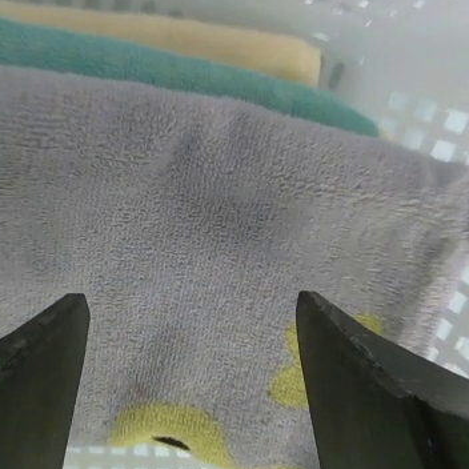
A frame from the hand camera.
To get my fingers lined up with the grey towel located at (99, 200), which way and how far do I move sideways?
[A] 2.6 cm right
[B] 2.6 cm left
[B] 2.6 cm left
Is 6 cm more than the distance from the fingertips to the teal towel located at (33, 47)?
[A] No
[B] Yes
[A] No
How far laterally do the gripper fingers have to travel to be aligned with the pale yellow towel located at (205, 47)? Give it in cm.
0.5 cm right
